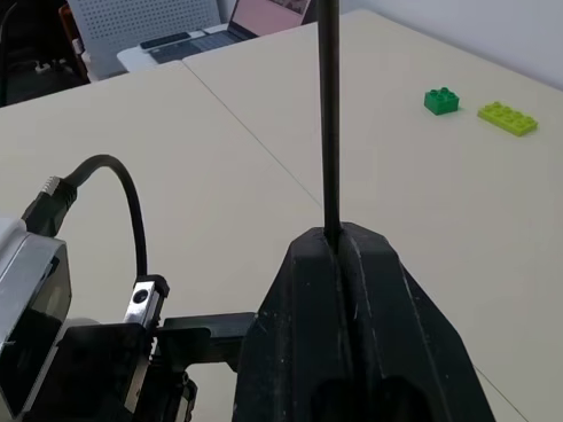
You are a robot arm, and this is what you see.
Prompt: Distance from camera: which is greater, the point at (56, 341) or the point at (322, 44)?
[A] the point at (56, 341)
[B] the point at (322, 44)
Response: A

Prompt: Compute the depth of the point at (373, 252) in camera coordinates.
[A] 2 inches
[B] 1 inch
[C] 3 inches
Response: C

Prompt: What is the distance between the camera and the point at (30, 368)?
[A] 3 inches
[B] 5 inches
Response: B

